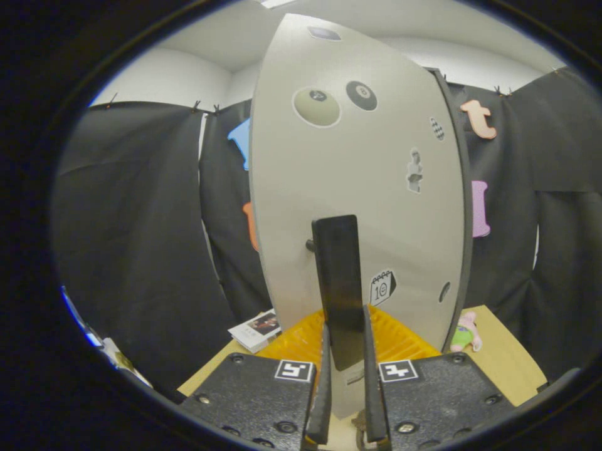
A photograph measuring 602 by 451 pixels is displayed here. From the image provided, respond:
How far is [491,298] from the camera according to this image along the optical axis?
22.21 inches

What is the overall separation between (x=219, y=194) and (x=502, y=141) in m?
1.38

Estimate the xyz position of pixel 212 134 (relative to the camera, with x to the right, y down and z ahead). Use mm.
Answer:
(-567, -614, 1046)

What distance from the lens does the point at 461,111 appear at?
1.817 ft

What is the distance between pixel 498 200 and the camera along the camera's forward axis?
545 mm

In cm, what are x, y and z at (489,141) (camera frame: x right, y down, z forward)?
(76.4, -44.4, 52.3)

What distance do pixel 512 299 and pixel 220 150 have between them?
1774mm

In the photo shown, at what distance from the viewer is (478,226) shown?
587 millimetres

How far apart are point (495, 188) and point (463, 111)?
1.416 ft

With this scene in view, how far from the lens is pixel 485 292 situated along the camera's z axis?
22.81 inches

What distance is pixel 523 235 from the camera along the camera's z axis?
19.23 inches

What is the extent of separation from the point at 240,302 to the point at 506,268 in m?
1.32

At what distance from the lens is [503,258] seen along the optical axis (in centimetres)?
54.2

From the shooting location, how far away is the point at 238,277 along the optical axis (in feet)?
3.24

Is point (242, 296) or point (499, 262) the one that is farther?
point (242, 296)

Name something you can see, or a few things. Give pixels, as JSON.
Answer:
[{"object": "light wooden table", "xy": [504, 357]}, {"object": "booklet", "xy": [256, 329]}, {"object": "shoe cabinet door", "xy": [353, 181]}, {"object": "long dark vertical handle", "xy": [338, 285]}]

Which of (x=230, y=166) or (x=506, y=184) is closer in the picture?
(x=506, y=184)
